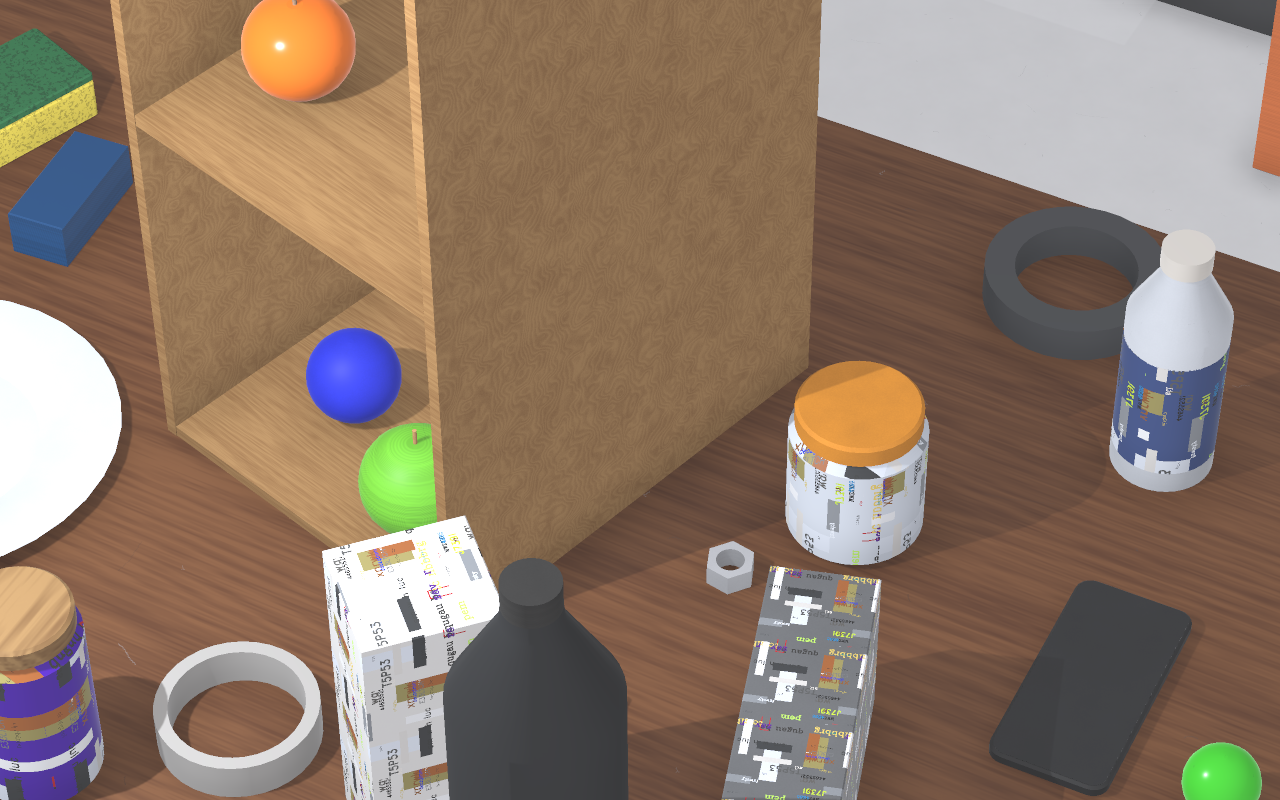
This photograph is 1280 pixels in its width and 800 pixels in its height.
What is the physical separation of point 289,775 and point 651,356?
315mm

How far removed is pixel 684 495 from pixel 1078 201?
5.365 ft

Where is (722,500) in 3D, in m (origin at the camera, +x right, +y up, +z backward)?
(0.048, -0.059, -2.187)

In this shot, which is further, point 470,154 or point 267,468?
point 267,468

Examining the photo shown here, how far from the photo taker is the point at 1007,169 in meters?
3.79

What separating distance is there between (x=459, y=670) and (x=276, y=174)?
0.37 metres

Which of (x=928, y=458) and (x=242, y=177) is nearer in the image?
(x=242, y=177)

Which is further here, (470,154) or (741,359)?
(741,359)

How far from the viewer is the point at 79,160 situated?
2354mm

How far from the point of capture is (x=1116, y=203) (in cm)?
374.9

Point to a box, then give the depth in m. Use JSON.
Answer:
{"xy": [70, 198], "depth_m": 2.329}

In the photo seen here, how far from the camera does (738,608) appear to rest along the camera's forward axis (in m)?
2.13

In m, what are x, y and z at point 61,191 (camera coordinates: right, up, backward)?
(-0.362, 0.131, -2.334)

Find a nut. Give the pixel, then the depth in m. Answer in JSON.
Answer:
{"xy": [733, 558], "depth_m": 2.146}

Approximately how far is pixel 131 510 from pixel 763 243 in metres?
0.40

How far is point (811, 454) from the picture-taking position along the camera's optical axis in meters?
2.10

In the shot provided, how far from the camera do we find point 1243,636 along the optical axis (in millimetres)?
2110

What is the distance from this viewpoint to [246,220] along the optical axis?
2.17 m

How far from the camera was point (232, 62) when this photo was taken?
2.08 metres
